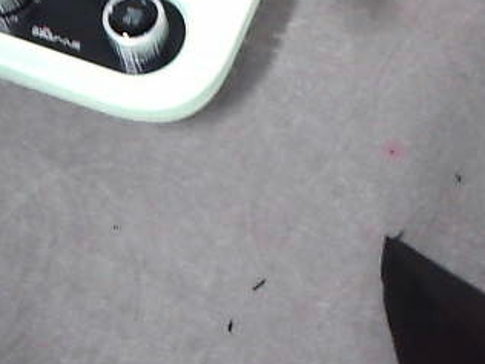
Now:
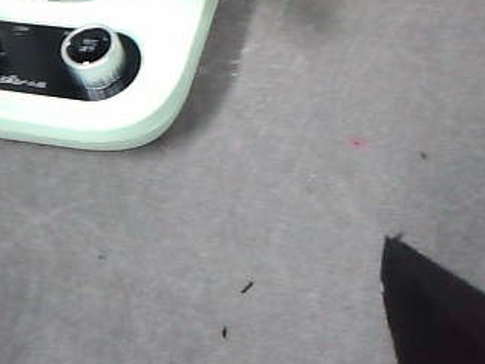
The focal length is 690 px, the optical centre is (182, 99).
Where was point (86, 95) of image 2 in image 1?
[123, 68]
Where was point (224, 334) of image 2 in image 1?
[230, 328]
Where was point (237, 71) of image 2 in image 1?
[279, 47]
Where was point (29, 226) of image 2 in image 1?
[46, 181]
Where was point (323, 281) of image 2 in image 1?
[334, 292]
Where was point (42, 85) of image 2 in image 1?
[76, 46]
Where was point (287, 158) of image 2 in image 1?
[318, 155]
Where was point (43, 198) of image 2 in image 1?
[63, 153]
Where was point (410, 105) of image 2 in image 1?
[454, 118]
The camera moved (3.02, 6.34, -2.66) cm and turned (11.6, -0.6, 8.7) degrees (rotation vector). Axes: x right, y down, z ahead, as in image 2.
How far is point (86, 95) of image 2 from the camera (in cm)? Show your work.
Match in image 1: (123, 68)
Lens distortion: small
Without the rotation = (123, 68) rotated by (-11.6, 0.6, -8.7) degrees = (136, 217)
Shift in y = 217 - 95 = 122 px
Pixels from centre = 217 - 99 = 118 px
Depth = (focal length · move down - pixels from centre · move ahead) / shift = (690 · 6.34 - 118 · (-2.66)) / 122 = (4374.6 - (-313.88)) / 122 = 4688.48 / 122 = 38.4 cm
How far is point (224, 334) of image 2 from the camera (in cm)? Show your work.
Match in image 1: (230, 328)
Lens distortion: small
Without the rotation = (230, 328) rotated by (-11.6, 0.6, -8.7) degrees = (291, 485)
Shift in y = 485 - 334 = 151 px
Pixels from centre = 485 - 99 = 386 px
Depth = (focal length · move down - pixels from centre · move ahead) / shift = (690 · 6.34 - 386 · (-2.66)) / 151 = (4374.6 - (-1026.76)) / 151 = 5401.36 / 151 = 35.8 cm
